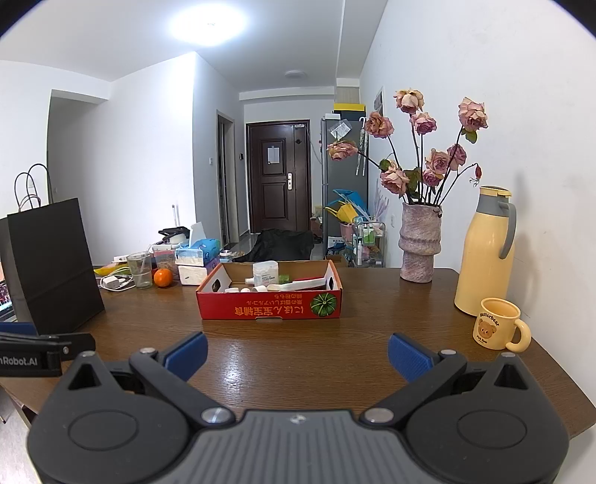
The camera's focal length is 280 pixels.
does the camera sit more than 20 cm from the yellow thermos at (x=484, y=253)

yes

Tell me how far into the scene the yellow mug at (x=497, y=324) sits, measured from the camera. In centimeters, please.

43.3 cm from the camera.

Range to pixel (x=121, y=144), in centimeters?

The depth is 273.7 cm.

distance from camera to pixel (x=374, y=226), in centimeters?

That's 228.8 cm.

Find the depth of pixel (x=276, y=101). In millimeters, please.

It's 4406 mm away.

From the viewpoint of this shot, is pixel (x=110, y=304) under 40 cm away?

no

